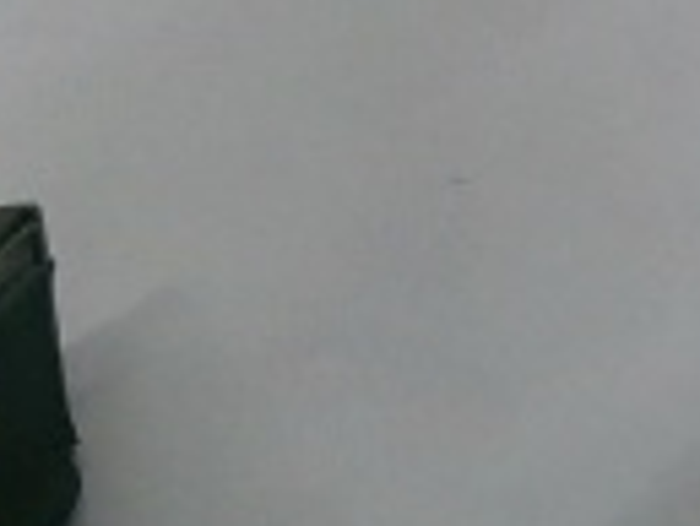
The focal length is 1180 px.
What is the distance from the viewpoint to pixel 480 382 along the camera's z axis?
0.105 metres

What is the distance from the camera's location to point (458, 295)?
0.109 m

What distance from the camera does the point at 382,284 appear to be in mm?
110

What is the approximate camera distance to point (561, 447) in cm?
10.2

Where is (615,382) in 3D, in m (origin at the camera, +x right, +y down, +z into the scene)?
(0.024, 0.011, 0.104)

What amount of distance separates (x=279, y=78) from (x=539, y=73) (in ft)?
0.086

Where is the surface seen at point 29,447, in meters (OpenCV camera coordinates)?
(-0.023, 0.013, 0.086)

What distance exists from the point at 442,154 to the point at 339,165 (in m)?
0.010

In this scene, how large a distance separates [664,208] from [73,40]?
0.204 feet

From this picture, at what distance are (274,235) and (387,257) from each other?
11 millimetres

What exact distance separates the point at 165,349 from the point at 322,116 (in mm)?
28

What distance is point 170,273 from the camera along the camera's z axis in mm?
112

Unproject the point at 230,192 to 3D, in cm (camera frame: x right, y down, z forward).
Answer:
(-1.1, -0.7, 11.5)

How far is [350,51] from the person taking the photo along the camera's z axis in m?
0.122

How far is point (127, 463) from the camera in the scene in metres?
0.104

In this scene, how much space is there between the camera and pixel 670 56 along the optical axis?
0.390ft

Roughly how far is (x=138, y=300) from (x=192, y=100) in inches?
0.87

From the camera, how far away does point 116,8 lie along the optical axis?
4.95 inches
